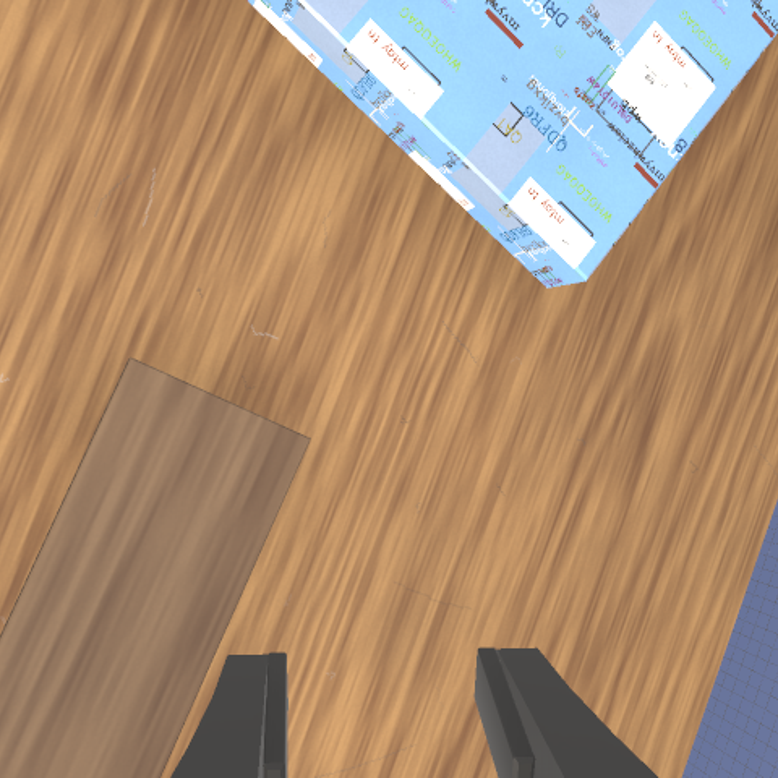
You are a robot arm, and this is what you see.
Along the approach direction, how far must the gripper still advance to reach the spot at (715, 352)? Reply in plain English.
Along the gripper's pointing direction, the spot at (715, 352) lies ahead of the fingertips by 145 mm.

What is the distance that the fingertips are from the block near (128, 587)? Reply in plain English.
Measured from the fingertips, the block near (128, 587) is 75 mm away.

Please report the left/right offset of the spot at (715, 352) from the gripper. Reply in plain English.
The TCP must translate sideways to align with the spot at (715, 352), by 118 mm to the right.

